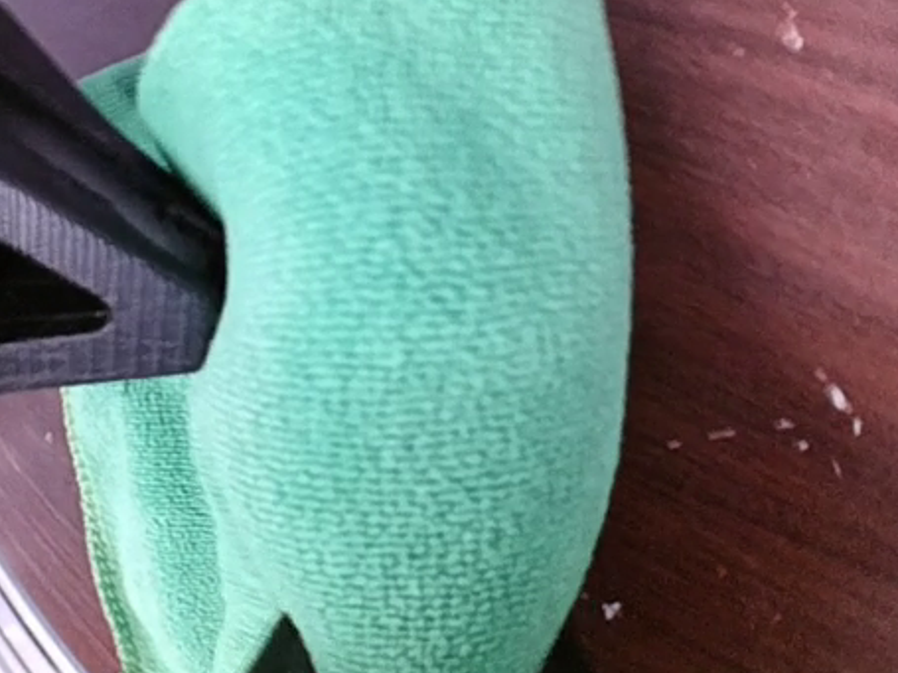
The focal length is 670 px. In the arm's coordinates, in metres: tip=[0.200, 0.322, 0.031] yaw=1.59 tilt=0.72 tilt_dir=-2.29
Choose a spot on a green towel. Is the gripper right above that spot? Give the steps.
Green towel: pixel (383, 89)
Spot straight below the gripper: (480, 562)
Error right in the picture ≈ 0.011 m, after correcting for the viewing angle (in raw pixels, the point is left of the landing spot)
Error up in the picture ≈ 0.070 m
Picture right, in the arm's axes = (cos(yaw), sin(yaw)) = (cos(1.59), sin(1.59)) = (-0.019, 1.000)
Picture up, in the arm's axes = (-sin(yaw), cos(yaw)) = (-1.000, -0.019)
Move = error right × picture right + error up × picture up = 0.011 × (-0.019, 1.000) + 0.070 × (-1.000, -0.019) = (-0.070, 0.010) m
New position = tip + move = (0.200, 0.322) + (-0.070, 0.010) = (0.130, 0.332) m
Distance to move = √((-0.070)² + 0.010²) = 0.071 m
Lined up (within 0.02 m)? 0.071 ≥ 0.02, so no
